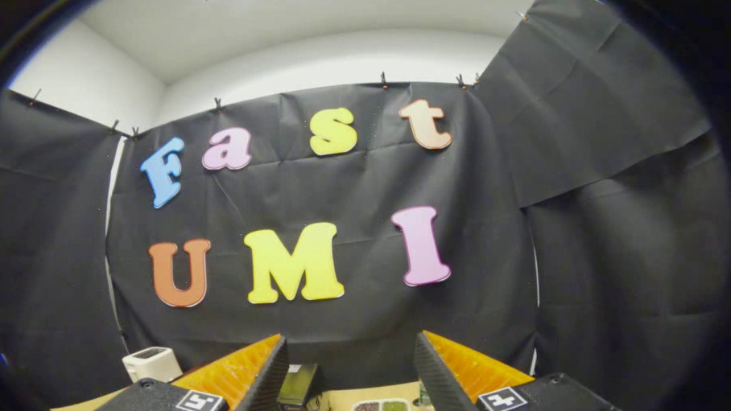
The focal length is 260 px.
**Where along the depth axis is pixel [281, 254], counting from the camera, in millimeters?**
I'd estimate 876 mm.

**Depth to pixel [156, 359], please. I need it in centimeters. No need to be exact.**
The depth is 50 cm.

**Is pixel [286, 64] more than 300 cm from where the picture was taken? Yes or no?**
no

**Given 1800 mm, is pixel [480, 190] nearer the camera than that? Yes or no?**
yes

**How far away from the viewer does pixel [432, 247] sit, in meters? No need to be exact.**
It's 0.89 m away.

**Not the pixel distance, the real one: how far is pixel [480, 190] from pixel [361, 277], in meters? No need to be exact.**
Roughly 0.60 m in a straight line.

